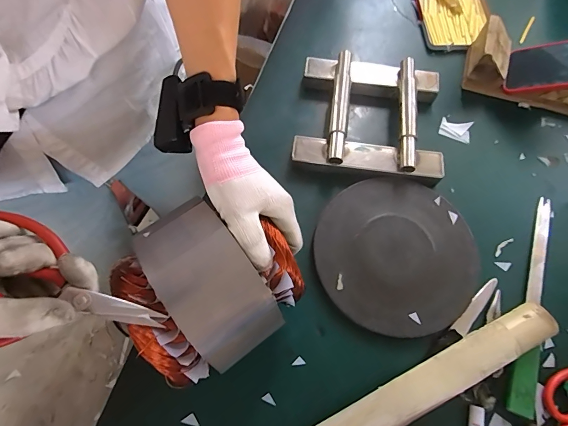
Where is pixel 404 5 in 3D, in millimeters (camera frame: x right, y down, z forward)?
(204, -350, 597)

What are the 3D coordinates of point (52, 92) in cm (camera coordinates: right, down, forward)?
(-18.3, -9.5, 27.9)

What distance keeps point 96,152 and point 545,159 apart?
1.888 ft

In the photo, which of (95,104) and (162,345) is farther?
(95,104)

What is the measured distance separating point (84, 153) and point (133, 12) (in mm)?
138

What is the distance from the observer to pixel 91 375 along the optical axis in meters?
1.02

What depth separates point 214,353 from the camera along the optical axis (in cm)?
28.4

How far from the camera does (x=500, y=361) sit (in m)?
0.36

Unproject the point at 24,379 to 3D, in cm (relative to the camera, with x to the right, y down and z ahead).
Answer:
(-74.6, 47.8, 101.5)

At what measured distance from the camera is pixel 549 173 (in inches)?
19.41

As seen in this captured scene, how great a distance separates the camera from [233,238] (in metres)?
0.29

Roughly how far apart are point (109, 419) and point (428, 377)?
1.092 ft

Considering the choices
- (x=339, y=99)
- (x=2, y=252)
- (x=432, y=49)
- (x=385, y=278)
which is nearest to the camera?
(x=2, y=252)

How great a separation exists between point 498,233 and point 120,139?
464mm

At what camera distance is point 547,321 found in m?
0.37

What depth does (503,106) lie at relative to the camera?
1.764 feet

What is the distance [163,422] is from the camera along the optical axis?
378 mm

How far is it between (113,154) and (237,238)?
18.2 centimetres

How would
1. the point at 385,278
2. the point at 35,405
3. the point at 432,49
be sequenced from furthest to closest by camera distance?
1. the point at 35,405
2. the point at 432,49
3. the point at 385,278

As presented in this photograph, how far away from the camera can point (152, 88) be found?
0.37 meters

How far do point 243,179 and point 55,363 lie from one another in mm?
1081

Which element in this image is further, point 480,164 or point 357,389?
point 480,164

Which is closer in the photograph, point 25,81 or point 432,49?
point 25,81
